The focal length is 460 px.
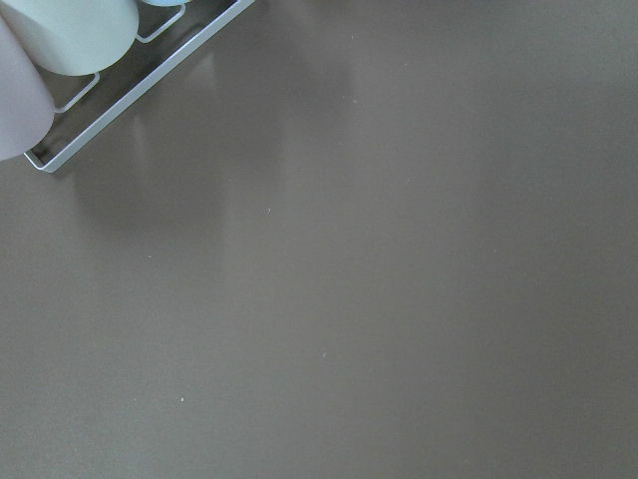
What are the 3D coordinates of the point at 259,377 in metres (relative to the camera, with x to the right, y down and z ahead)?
(-0.048, 0.108, 0.370)

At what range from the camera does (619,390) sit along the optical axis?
14.37 inches

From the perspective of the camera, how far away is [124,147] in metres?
0.375

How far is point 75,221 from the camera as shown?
1.229 feet

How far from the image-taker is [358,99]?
37.3cm

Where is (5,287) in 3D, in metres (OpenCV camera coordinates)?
(-0.254, 0.037, 0.374)

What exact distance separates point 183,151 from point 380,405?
257 mm

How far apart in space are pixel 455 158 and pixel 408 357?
16.3 centimetres

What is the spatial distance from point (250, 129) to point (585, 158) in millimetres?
269

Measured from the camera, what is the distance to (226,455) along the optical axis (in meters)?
0.369

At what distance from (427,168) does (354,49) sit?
11.2cm

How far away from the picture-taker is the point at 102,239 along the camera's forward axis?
37.4 centimetres

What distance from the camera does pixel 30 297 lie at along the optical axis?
374mm

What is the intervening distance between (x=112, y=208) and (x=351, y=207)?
19.3 centimetres

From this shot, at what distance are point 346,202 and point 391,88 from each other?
0.098 meters

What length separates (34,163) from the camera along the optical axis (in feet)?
1.198

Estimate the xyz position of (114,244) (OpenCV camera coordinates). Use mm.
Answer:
(-165, 2, 374)

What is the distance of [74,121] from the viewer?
1.228 ft
